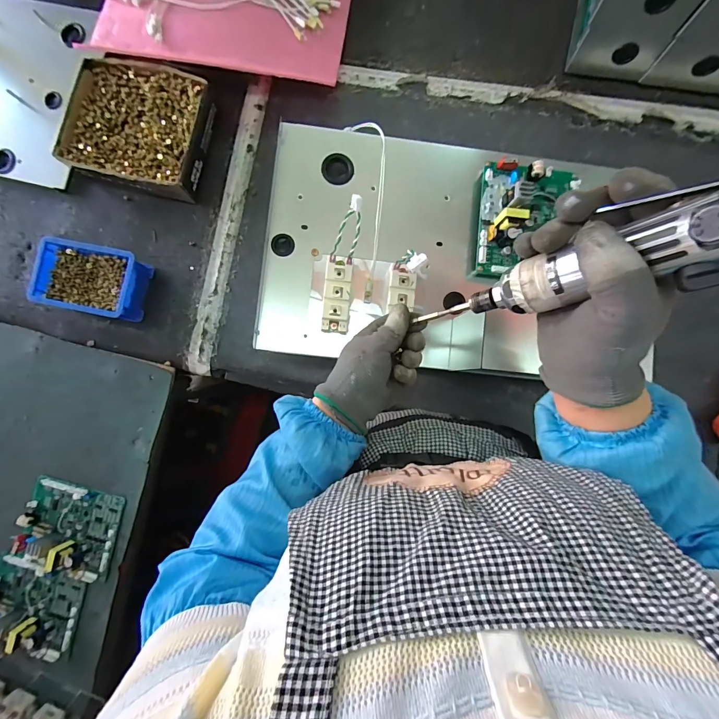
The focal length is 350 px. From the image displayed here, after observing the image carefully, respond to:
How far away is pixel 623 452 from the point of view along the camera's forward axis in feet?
0.86

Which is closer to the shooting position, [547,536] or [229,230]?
[547,536]

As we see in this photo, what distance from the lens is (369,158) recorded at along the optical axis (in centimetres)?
48.1

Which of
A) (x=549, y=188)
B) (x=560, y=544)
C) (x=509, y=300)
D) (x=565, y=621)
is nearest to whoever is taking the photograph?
(x=565, y=621)

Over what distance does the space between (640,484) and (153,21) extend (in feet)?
2.80

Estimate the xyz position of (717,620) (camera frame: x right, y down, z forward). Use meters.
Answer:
(0.169, 0.123, 0.167)

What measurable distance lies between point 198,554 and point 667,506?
1.219ft

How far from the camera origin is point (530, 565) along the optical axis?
0.613ft

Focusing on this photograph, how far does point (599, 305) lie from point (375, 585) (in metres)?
0.21

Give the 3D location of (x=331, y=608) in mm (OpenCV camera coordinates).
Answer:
(-14, 125, 178)

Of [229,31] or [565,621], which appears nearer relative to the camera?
[565,621]

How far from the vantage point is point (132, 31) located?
0.56 metres

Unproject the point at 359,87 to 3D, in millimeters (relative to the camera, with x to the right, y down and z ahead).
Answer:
(0, -437, 570)

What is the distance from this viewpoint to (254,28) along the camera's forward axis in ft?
1.79

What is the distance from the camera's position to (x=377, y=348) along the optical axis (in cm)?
35.6

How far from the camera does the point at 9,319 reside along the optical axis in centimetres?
57.9

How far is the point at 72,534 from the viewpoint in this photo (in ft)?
1.81

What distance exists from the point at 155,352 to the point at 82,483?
9.48 inches

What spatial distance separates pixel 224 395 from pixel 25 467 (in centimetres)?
46.2

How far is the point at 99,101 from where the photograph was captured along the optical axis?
1.838 feet

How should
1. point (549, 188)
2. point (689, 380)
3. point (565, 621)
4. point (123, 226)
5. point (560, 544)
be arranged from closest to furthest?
point (565, 621), point (560, 544), point (549, 188), point (689, 380), point (123, 226)

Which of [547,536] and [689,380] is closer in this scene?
[547,536]

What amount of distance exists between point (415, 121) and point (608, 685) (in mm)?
653
